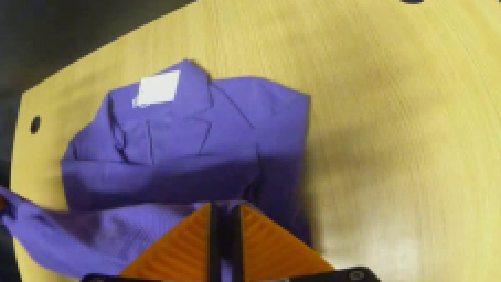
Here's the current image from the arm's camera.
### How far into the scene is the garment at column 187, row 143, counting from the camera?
37.0 cm.

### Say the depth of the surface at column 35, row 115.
56.5 cm.

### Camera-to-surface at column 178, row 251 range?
10.4 cm.

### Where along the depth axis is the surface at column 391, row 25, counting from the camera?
31.2 cm.

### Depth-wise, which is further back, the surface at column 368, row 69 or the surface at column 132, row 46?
The surface at column 132, row 46.

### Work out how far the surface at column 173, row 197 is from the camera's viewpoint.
35.0 cm.

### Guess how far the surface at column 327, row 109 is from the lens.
32.3 cm.

